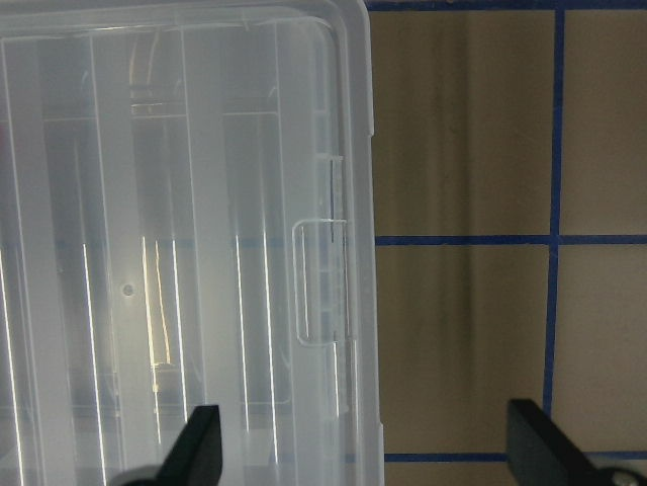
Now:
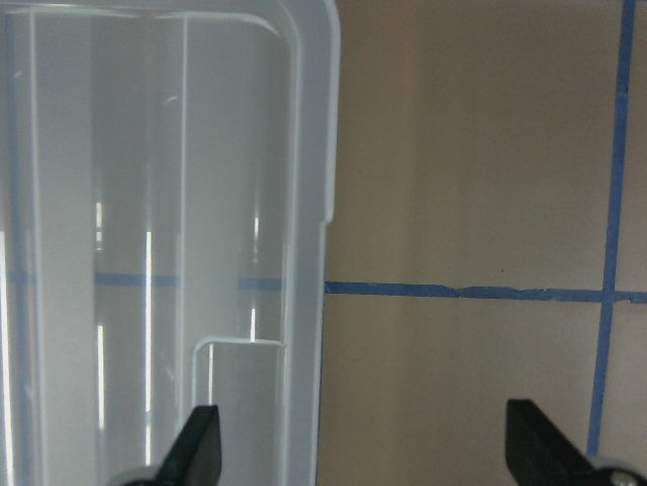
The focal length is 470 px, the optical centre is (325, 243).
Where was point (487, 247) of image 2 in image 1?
out of view
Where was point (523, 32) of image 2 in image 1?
out of view
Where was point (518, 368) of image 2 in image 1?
out of view
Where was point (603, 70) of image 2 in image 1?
out of view
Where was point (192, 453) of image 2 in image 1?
on the gripper
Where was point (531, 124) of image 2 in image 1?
out of view
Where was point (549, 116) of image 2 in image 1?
out of view
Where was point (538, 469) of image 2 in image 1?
on the gripper
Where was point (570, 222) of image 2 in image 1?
out of view
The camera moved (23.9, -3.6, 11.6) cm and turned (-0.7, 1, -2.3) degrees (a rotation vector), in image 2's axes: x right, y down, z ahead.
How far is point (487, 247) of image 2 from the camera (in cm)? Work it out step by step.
In image 1: out of view, so can't triangulate
Depth: about 38.1 cm
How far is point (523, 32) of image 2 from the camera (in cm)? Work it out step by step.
In image 1: out of view, so can't triangulate
Depth: about 36.3 cm
